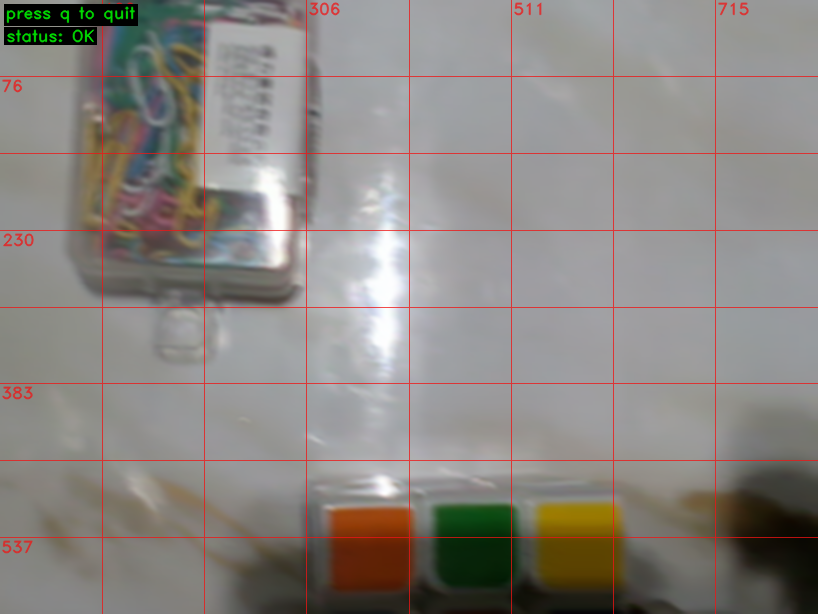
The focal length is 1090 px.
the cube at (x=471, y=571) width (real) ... 0.5 inches.
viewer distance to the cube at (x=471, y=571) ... 7.0 inches.
